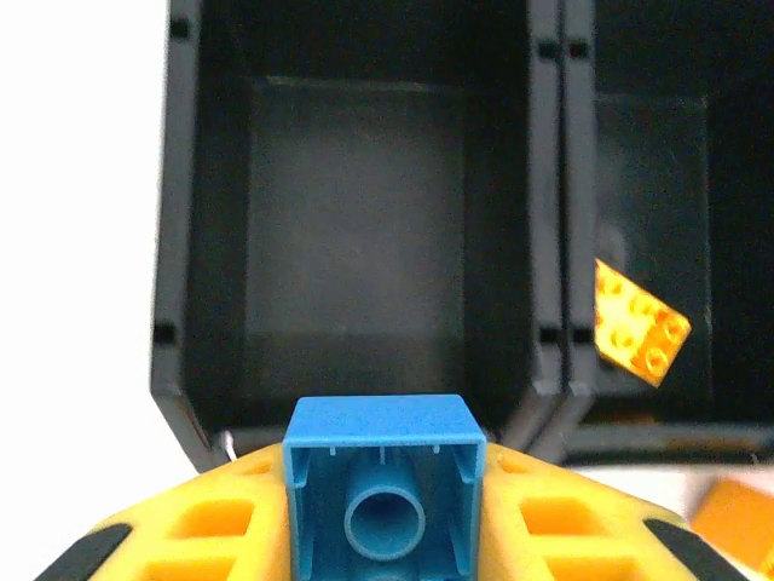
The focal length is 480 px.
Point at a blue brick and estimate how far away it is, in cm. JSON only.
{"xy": [385, 469], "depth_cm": 8.0}
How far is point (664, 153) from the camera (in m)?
0.229
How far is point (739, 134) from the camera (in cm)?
21.3
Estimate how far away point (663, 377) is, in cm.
22.3
